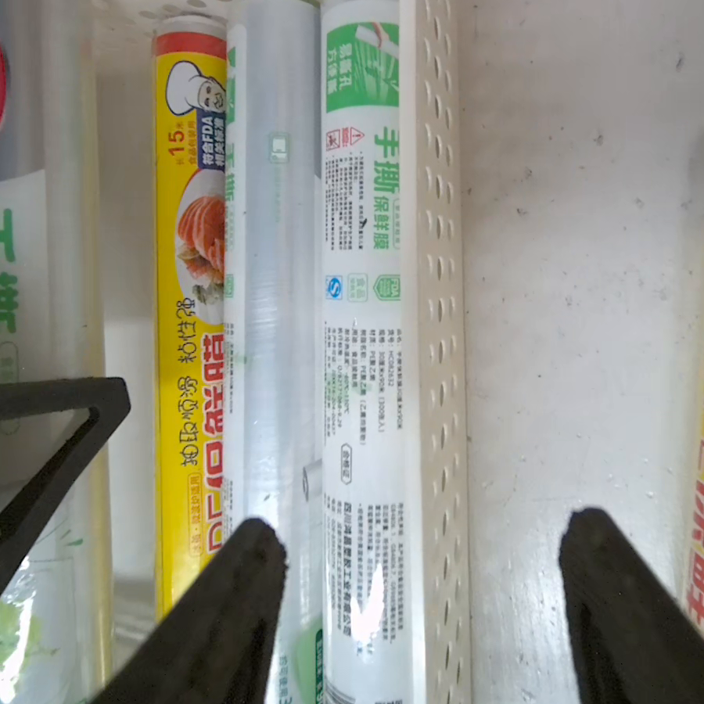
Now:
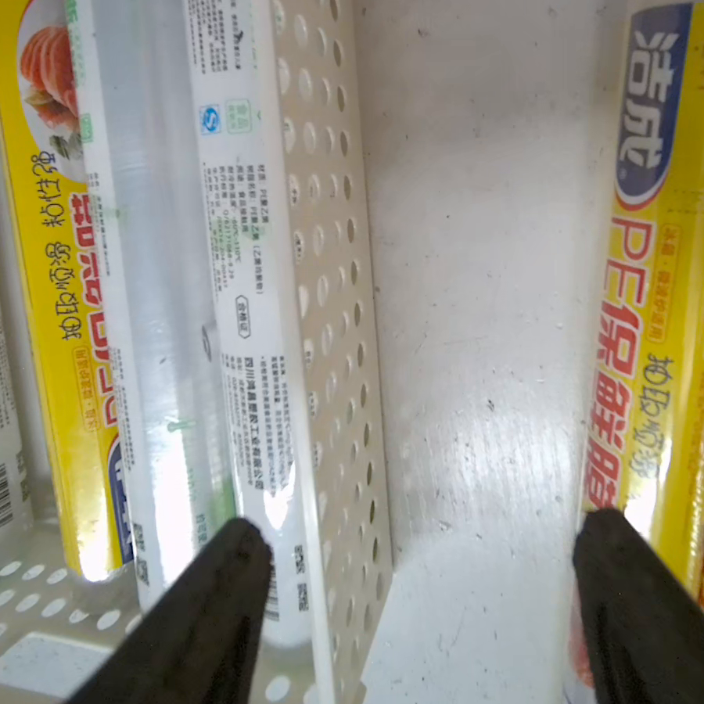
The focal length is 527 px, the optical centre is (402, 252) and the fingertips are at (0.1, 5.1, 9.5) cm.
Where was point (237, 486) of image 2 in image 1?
[327, 628]
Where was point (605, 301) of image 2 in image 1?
[699, 481]
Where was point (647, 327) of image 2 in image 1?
out of view
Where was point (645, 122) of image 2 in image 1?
out of view
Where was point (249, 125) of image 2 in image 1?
[365, 296]
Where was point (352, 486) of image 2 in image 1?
[444, 645]
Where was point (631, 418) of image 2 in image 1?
out of view
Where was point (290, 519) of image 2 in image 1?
[378, 668]
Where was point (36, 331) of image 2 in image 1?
[159, 455]
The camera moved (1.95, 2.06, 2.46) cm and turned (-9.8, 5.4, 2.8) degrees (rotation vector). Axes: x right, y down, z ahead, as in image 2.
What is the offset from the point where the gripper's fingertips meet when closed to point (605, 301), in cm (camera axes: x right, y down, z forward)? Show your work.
Same point in image 1: (699, 481)
Lens distortion: small, but non-square pixels can throw off triangulation
Estimated depth ≈ 16.8 cm
Right of the camera ≈ 6.5 cm
Down from the camera ≈ 1.4 cm
Offset = (right, down, depth) − fingertips = (6.5, 1.4, 16.8) − (0.1, 5.1, 9.5) = (6.4, -3.7, 7.3) cm
Between the fingers? no
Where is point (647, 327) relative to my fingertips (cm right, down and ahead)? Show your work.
Same point in image 1: out of view, so can't triangulate
Estimated depth ≈ 15.8 cm
Right of the camera ≈ 7.4 cm
Down from the camera ≈ 2.1 cm
Offset = (right, down, depth) − fingertips = (7.4, 2.1, 15.8) − (0.1, 5.1, 9.5) = (7.3, -3.0, 6.3) cm
Between the fingers? no
